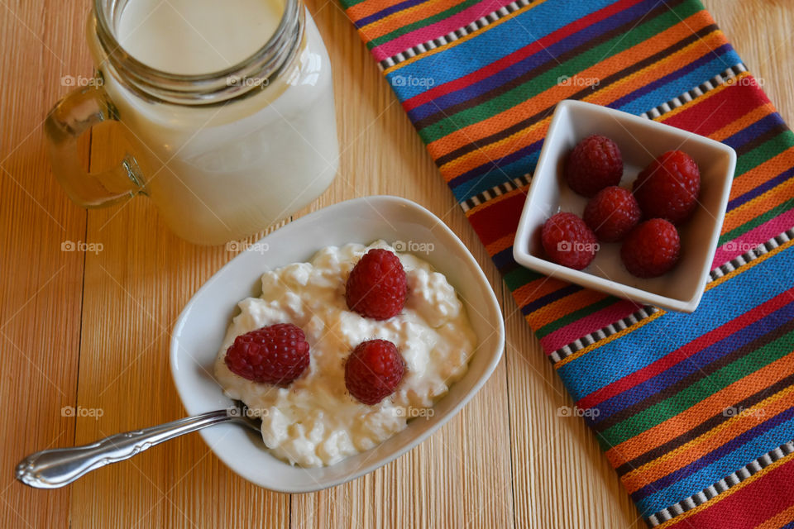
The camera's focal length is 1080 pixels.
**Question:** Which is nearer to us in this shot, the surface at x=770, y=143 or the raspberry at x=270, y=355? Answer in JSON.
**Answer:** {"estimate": "raspberry at x=270, y=355"}

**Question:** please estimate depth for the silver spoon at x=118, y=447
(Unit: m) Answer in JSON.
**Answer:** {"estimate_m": 0.402}

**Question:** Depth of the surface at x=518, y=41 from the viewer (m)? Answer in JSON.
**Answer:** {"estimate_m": 0.527}

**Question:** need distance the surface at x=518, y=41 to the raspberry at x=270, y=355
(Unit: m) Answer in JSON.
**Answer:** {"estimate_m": 0.212}

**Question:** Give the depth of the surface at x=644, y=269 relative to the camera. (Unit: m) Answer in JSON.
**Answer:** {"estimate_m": 0.472}

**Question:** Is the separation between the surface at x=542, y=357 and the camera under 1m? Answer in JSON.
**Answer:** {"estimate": true}

